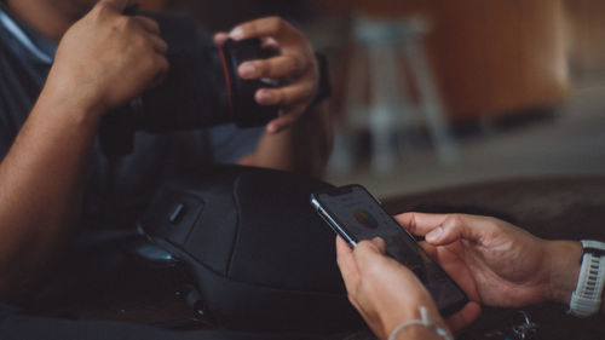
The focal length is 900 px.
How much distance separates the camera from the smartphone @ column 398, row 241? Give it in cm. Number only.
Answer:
75.7
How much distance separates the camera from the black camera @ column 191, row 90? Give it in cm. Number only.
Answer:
95.6
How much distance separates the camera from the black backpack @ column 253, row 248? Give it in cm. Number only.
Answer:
76.9
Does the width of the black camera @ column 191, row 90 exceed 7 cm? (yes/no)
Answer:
Yes.
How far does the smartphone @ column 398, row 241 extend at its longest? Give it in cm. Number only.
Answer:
15.1
